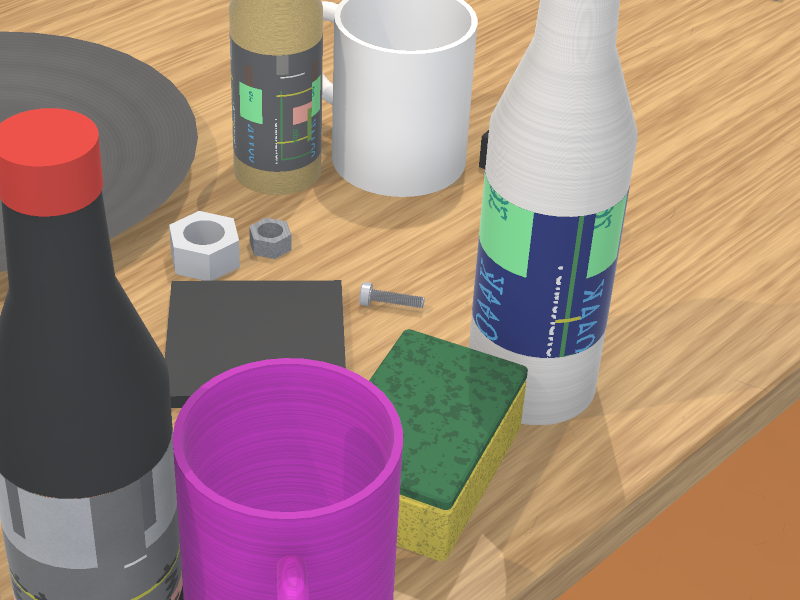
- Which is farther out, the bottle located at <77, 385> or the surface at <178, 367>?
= surface at <178, 367>
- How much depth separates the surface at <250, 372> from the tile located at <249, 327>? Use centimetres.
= 18.3
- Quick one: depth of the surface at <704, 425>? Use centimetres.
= 69.2
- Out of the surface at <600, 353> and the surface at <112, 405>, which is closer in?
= surface at <112, 405>
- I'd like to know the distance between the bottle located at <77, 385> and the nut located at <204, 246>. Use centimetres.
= 29.0
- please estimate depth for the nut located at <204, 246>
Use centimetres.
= 75.1
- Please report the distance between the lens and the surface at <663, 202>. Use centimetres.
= 82.6
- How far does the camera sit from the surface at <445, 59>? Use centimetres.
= 77.4
